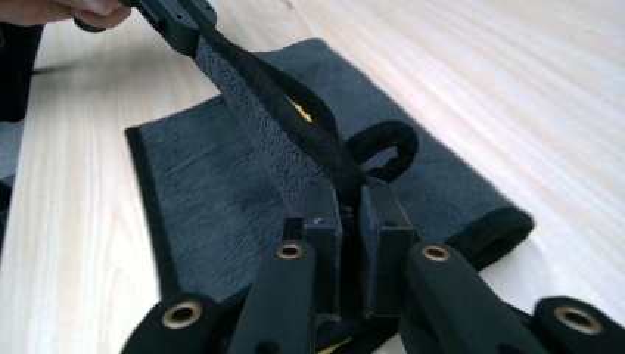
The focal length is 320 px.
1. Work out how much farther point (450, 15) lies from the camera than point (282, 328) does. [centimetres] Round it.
22 cm
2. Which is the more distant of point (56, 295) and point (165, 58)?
Point (165, 58)
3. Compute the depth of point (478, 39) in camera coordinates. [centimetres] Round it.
25 cm
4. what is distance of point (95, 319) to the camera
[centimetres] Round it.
16 cm
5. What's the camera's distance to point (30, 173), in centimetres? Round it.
23 cm
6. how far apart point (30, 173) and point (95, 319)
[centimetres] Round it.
14 cm
